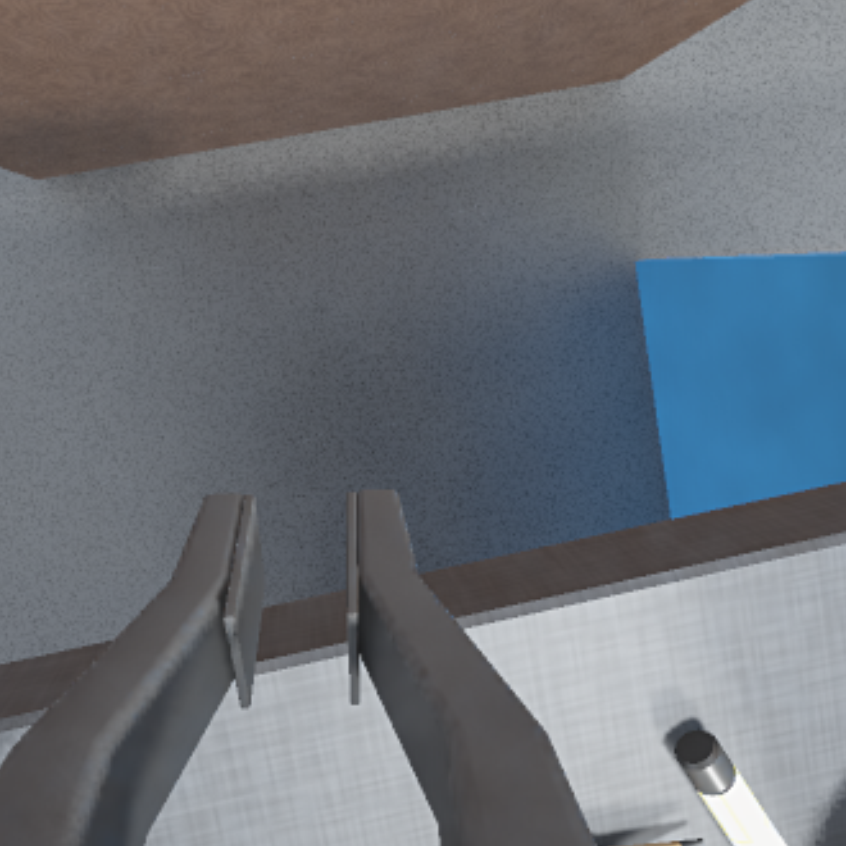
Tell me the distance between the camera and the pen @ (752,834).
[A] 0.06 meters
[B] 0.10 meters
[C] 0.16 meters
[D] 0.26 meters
[C] 0.16 meters
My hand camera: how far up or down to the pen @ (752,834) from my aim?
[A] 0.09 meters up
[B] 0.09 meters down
[B] 0.09 meters down
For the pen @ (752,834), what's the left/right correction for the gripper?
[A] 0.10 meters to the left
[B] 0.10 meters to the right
[B] 0.10 meters to the right
